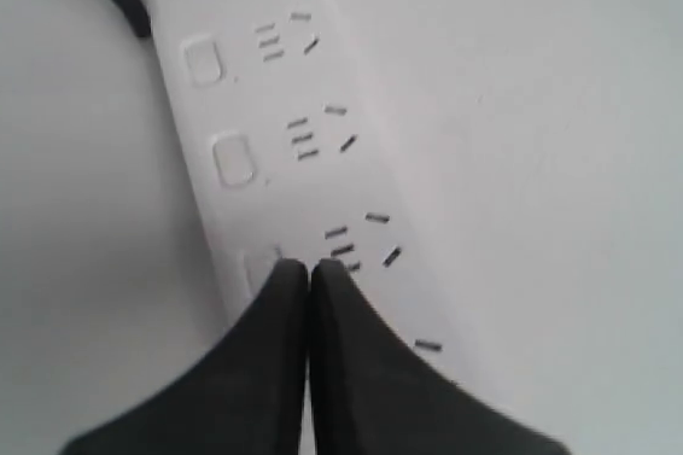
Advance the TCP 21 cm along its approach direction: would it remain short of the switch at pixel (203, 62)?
no
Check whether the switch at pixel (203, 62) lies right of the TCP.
no
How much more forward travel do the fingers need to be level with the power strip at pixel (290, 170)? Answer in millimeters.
85 mm forward.
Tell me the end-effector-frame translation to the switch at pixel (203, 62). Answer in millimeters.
35 mm left, 34 mm up, 115 mm forward.
